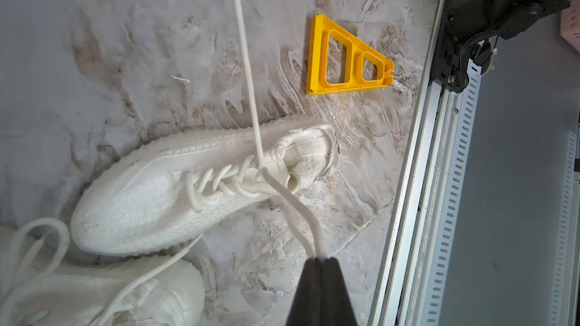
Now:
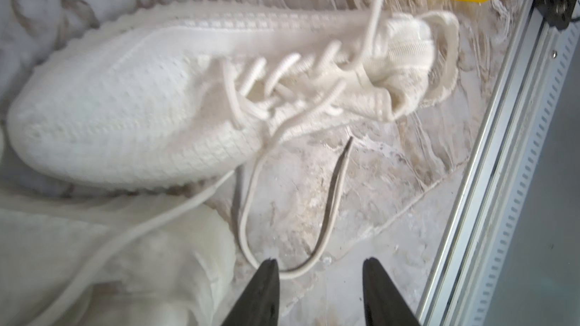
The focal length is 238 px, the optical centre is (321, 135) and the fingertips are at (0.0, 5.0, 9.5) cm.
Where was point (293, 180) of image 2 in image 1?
[248, 235]
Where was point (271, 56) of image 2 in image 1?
[216, 165]
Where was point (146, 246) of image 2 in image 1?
[143, 288]
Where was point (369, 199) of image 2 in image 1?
[310, 242]
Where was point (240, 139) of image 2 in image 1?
[201, 217]
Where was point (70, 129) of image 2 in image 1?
[102, 224]
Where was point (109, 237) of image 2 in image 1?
[123, 285]
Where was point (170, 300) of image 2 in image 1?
[158, 323]
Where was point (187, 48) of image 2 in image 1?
[168, 169]
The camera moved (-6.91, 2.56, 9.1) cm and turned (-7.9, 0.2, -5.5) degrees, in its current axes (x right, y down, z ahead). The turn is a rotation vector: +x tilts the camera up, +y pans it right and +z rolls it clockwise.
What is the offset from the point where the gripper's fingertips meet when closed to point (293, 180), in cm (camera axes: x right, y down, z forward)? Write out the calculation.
Match in image 1: (248, 235)
Lens distortion: small
Without the rotation = (248, 235) rotated by (7.9, -0.2, 5.5) degrees = (243, 191)
Disparity in x = 243 − 293 = -50 px
Pixels from centre = 243 − 321 = -78 px
Depth = (focal length × move right − pixels from centre × move ahead) ÷ disparity = (238 × (-6.91) − (-78) × 9.1) ÷ (-50) = (-1644.58 − (-709.8)) ÷ (-50) = -934.78 ÷ (-50) = 18.7 cm
Right of the camera ≈ -2.1 cm
Down from the camera ≈ 3.3 cm
Offset = (right, down, depth) − fingertips = (-2.1, 3.3, 18.7) − (0.0, 5.0, 9.5) = (-2.1, -1.7, 9.2) cm
Is that point where the fingertips would close? no
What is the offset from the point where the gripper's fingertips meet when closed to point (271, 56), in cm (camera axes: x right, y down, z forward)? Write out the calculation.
Match in image 1: (216, 165)
Lens distortion: small, but non-square pixels can throw off triangulation
Depth by eye ≈ 12.6 cm
Right of the camera ≈ -2.6 cm
Down from the camera ≈ -3.9 cm
Offset = (right, down, depth) − fingertips = (-2.6, -3.9, 12.6) − (0.0, 5.0, 9.5) = (-2.6, -8.9, 3.1) cm
Is that point where the fingertips would close? no
